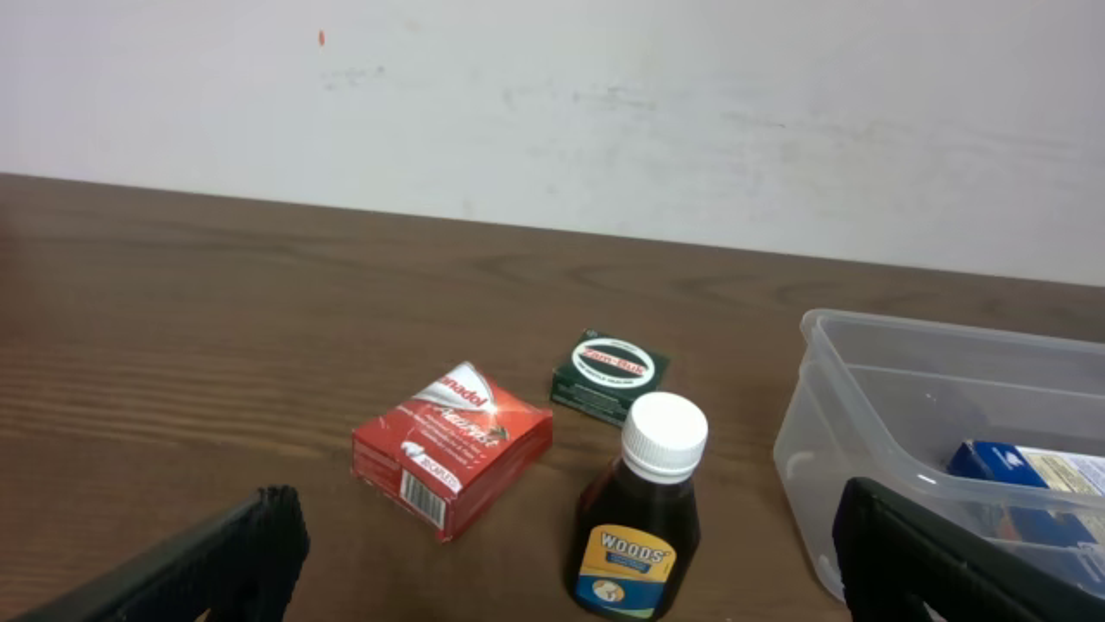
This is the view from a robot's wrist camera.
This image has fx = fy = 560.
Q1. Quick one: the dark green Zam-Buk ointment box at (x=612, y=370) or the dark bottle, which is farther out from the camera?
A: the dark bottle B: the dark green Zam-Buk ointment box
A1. B

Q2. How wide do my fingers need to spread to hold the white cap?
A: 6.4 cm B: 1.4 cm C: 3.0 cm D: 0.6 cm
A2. C

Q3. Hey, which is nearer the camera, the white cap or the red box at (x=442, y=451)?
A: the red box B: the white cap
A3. B

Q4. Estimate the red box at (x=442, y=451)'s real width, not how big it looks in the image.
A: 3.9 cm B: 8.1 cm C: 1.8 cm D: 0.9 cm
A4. B

